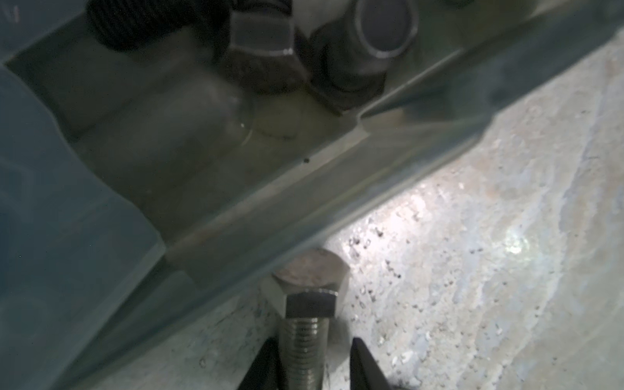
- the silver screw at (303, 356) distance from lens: 0.083 meters.
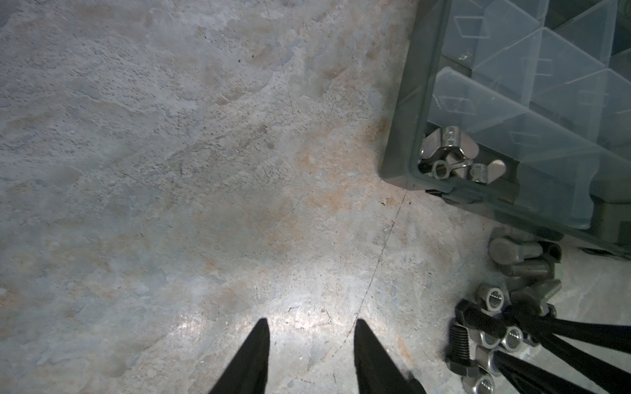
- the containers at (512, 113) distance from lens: 0.161 meters.
